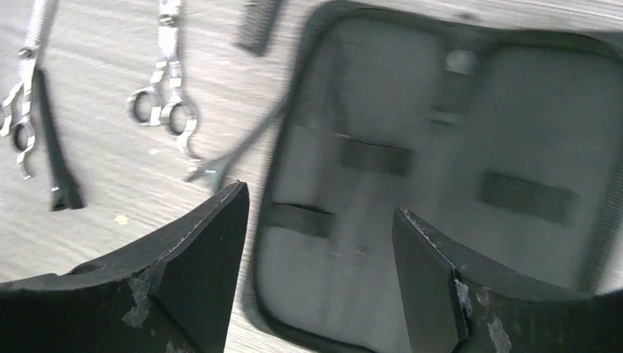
- checking depth order, the point at [421, 322] or the point at [297, 303] nearer the camera?
- The point at [421, 322]
- checking depth order, the point at [281, 264] or the point at [514, 284] nearer the camera?
- The point at [514, 284]
- checking depth order, the point at [160, 76] or the point at [436, 157] nearer the camera?
- The point at [436, 157]
- From where this photo was taken, how far away is the point at [569, 228] in cm?
- Roughly 18.0cm
- Tell me how far it is between the point at [569, 228] and the point at [160, 76]. Measure in cm.
- Roughly 27.0cm
